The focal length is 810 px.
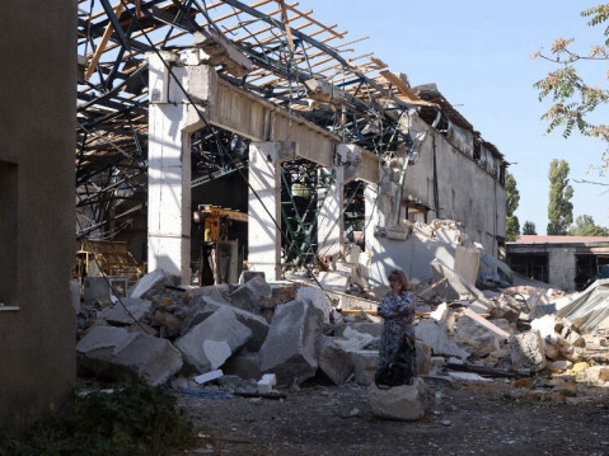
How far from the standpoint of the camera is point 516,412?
365 inches

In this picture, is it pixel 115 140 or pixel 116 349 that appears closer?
pixel 116 349

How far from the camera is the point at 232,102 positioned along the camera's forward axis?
16215mm

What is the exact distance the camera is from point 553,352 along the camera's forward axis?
1358cm

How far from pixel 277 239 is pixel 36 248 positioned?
12.1 metres

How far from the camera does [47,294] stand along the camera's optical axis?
262 inches

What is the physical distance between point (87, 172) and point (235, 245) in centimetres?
916

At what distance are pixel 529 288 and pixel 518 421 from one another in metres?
18.4

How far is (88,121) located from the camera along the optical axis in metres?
20.6

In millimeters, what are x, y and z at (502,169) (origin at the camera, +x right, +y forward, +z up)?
(11867, 48000, 3500)

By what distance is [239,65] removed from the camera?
48.2 feet

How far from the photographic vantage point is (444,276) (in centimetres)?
2210

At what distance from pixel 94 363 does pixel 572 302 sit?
14.1m

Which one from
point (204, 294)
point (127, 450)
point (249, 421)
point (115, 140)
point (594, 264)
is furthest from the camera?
point (594, 264)

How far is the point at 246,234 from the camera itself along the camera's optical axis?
32050 mm

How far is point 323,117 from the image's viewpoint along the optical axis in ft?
84.2

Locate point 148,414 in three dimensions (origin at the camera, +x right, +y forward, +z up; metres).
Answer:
(-1.32, 6.90, -1.58)

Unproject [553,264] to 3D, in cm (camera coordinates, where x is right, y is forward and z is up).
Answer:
(1445, 4641, -214)

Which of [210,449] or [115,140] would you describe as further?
[115,140]

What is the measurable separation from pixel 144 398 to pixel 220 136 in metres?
18.0

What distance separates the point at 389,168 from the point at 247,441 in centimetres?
2015

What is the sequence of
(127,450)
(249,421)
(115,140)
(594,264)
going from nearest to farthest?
(127,450), (249,421), (115,140), (594,264)

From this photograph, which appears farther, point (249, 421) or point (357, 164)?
point (357, 164)
